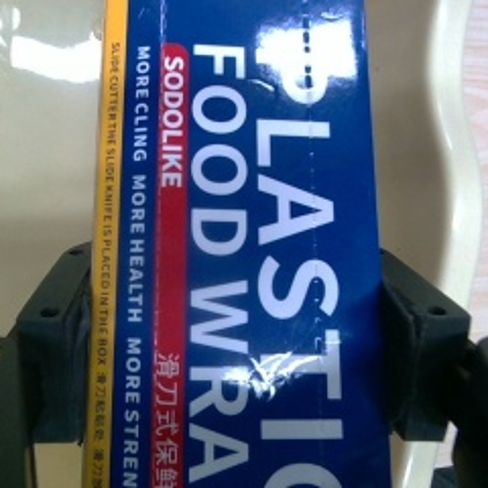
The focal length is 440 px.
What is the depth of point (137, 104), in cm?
8.3
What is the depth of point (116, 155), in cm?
8.2
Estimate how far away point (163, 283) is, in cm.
8.0
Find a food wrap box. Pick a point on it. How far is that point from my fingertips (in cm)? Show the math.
Where the fingertips would meet: at (216, 273), depth ≈ 11.4 cm
Food wrap box: at (257, 253), depth ≈ 8.1 cm
Ahead = object depth - fingertip depth = 8.1 - 11.4 = -3.3 cm
Right of the fingertips ≈ 0.5 cm
Down from the fingertips ≈ -0.6 cm
Distance = √(ahead² + right² + down²) = √((-3.3)² + 0.5² + (-0.6)²) = 3.4 cm
